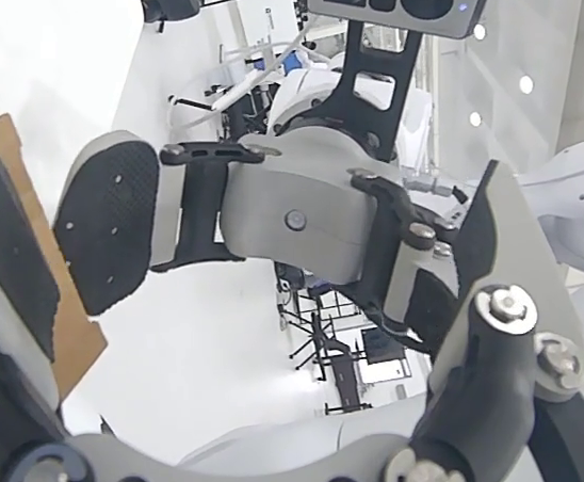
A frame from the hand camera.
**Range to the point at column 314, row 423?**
51.6 cm

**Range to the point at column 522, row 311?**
8.6 cm

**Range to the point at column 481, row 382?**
7.9 cm

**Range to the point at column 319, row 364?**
589.6 cm

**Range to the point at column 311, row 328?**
584.9 cm

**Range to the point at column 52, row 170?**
34.3 cm

